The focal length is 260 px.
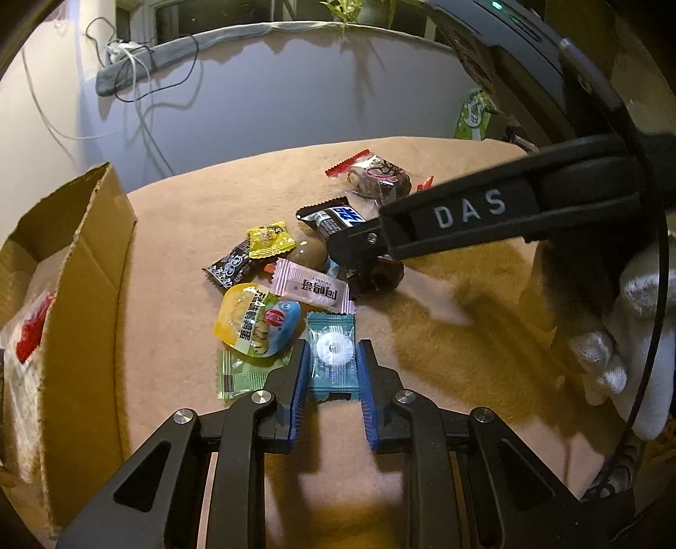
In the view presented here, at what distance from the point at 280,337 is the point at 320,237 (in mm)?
75

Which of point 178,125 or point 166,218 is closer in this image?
point 166,218

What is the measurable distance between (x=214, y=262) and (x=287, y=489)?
0.144 metres

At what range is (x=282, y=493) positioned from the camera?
85 millimetres

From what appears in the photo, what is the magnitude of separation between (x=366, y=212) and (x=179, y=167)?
60.7 centimetres

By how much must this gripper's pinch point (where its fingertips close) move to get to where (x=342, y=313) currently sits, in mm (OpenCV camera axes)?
(5, -16, 10)

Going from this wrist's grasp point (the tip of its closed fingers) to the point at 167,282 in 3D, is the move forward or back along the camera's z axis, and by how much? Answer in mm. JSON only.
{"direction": "forward", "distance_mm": 21}

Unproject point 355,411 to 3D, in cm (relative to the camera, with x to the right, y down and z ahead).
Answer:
(1.1, 6.4, 11.2)

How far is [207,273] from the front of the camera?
0.153 meters

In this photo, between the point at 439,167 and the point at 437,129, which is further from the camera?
the point at 437,129

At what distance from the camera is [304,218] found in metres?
0.180

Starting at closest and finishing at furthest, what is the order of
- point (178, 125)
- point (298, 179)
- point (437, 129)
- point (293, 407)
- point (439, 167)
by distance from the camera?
point (293, 407) < point (298, 179) < point (439, 167) < point (178, 125) < point (437, 129)

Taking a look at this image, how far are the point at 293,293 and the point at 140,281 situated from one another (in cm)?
12.0

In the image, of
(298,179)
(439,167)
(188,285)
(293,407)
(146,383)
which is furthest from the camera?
(439,167)

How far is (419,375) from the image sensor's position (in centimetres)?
12.5

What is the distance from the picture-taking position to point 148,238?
17.6 cm

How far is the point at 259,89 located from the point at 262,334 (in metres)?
0.631

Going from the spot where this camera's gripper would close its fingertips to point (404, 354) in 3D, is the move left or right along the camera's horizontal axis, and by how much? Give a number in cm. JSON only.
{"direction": "right", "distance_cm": 3.9}

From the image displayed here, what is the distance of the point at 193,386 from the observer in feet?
0.370

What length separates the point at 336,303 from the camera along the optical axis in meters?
0.142

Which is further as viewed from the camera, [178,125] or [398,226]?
[178,125]

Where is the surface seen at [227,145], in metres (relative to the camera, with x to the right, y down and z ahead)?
(-0.275, -0.347, 0.571)

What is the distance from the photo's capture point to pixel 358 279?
15.0 centimetres

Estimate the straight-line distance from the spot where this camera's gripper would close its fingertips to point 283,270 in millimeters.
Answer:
47

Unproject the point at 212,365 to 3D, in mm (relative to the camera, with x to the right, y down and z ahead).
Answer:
(-64, 46, 121)

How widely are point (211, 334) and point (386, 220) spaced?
11.2cm

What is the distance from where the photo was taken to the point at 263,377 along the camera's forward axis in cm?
11.8
